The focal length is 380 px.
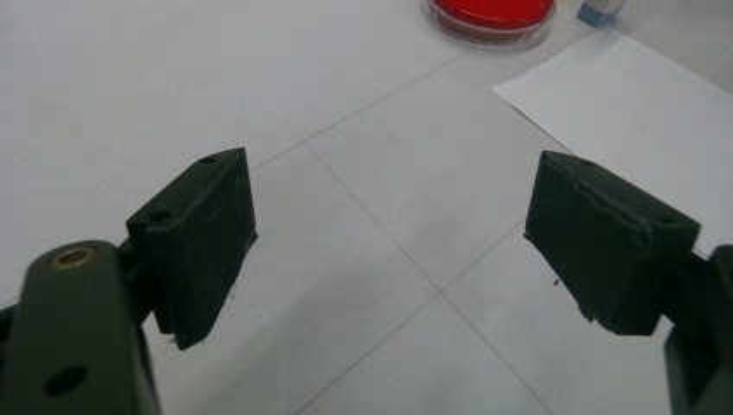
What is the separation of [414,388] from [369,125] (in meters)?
0.12

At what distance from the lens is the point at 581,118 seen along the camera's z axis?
7.59 inches

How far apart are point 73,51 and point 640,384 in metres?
0.30

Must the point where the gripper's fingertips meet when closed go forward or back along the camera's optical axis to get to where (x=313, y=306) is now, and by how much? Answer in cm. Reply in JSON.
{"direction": "forward", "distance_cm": 2.8}

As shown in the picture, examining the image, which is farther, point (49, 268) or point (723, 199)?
point (723, 199)

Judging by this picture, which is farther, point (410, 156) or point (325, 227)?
point (410, 156)

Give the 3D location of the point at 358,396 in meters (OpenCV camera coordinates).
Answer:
(-0.003, 0.061, 0.121)

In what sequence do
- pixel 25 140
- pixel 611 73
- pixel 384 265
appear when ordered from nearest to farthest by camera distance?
1. pixel 384 265
2. pixel 25 140
3. pixel 611 73

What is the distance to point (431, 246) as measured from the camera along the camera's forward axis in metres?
0.15

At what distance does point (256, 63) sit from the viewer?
0.20m

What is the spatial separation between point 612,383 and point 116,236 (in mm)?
189

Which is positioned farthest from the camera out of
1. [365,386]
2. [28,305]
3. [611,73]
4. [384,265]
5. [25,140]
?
[611,73]

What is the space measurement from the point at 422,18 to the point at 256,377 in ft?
0.71

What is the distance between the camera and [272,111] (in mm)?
186

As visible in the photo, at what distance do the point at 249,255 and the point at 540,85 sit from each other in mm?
175

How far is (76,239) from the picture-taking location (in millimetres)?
144

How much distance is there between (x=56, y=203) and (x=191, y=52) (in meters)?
0.10

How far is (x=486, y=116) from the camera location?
0.625 ft

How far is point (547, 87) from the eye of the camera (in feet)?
0.67

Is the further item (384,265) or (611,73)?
(611,73)

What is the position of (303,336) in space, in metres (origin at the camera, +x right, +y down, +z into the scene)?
(-0.022, 0.045, 0.130)

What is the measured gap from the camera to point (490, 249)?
0.496ft

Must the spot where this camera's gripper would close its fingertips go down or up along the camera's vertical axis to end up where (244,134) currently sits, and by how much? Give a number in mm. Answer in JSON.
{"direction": "up", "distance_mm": 30}

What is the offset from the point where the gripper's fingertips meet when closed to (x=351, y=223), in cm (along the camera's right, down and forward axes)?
(-1.1, 1.1, 4.7)

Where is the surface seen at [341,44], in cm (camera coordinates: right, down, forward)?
(-1.5, -9.4, 21.6)

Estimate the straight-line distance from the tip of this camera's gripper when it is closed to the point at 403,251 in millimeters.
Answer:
48

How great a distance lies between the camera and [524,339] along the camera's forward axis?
13.3 centimetres
